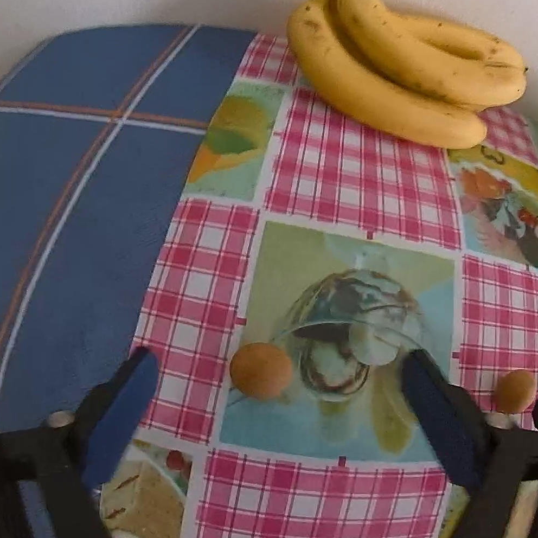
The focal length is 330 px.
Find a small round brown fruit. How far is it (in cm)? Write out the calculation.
Position in the image: (260, 367)
Edges: (230, 361), (290, 379)
Apparent size = sqrt((290 - 230)**2 + (379 - 361)**2) = 63 px
Physical size ~ 2.6 cm
Depth = focal length * physical size / apparent size = 330 * 2.6 / 63 = 13.6 cm
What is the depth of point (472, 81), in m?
0.180
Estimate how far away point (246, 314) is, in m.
0.160
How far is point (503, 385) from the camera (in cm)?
14.2
